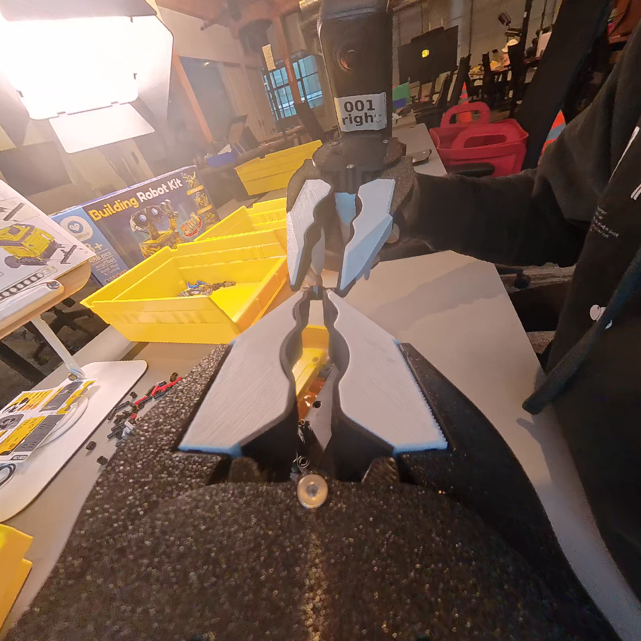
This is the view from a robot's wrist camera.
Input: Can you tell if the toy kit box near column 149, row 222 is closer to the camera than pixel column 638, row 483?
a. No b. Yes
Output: a
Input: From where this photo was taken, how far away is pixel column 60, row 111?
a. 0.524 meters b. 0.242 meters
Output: a
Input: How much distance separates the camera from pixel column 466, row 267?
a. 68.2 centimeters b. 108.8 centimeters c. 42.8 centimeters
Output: c
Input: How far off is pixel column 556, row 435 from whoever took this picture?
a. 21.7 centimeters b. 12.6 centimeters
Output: a
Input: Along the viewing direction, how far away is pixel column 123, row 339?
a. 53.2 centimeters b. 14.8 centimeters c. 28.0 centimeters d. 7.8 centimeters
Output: a
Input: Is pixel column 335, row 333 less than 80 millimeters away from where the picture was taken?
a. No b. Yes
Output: a
